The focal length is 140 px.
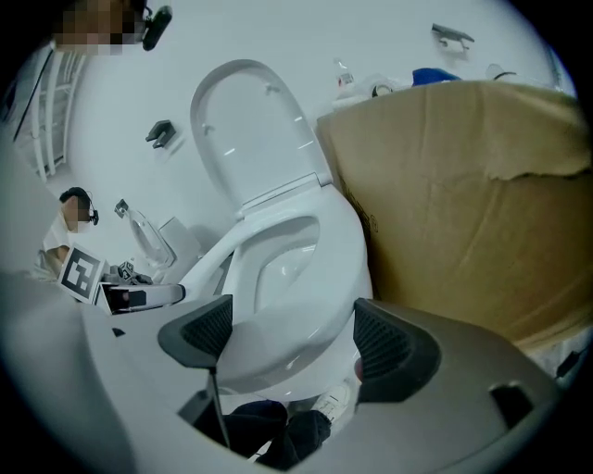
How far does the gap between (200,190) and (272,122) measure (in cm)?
71.5

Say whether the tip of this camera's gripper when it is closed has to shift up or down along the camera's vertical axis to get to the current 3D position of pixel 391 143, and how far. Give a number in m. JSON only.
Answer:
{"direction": "up", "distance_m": 0.136}

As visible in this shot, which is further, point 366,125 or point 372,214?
point 372,214

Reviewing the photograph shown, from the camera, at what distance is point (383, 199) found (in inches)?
6.56

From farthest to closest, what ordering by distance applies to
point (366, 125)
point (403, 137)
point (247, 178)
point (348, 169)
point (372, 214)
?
point (247, 178) > point (348, 169) > point (372, 214) > point (366, 125) > point (403, 137)

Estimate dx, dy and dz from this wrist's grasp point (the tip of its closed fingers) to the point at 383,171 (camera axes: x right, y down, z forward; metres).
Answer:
(0.112, -0.125, 0.036)

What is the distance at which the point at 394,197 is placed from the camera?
0.444 feet

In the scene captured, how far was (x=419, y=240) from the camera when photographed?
4.17 inches

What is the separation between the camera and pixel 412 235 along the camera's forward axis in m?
0.116

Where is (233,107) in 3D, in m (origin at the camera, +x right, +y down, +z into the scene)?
(-0.206, -0.418, 0.355)

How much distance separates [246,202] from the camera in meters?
0.518

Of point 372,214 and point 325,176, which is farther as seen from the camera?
point 325,176

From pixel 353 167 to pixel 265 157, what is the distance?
0.311m

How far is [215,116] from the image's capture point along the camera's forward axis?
1.196 feet

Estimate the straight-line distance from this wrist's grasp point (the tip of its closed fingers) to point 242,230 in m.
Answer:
0.380

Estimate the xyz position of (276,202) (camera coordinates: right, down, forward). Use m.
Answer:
(-0.062, -0.103, 0.475)

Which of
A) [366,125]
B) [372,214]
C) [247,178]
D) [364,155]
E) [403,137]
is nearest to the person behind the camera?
[403,137]

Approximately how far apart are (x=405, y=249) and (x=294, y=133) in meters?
0.443

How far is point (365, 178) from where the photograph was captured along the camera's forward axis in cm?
20.8

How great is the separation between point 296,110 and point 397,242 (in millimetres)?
445

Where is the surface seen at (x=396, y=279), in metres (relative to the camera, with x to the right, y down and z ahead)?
(0.157, 0.073, 0.183)

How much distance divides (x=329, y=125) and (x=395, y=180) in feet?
0.987

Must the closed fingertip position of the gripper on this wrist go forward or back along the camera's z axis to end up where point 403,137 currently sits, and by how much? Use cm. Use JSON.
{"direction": "back", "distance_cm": 2.4}

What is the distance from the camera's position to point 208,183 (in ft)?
2.586

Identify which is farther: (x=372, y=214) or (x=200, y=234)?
(x=200, y=234)

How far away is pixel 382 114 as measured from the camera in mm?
95

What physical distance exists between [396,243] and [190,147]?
102.3 centimetres
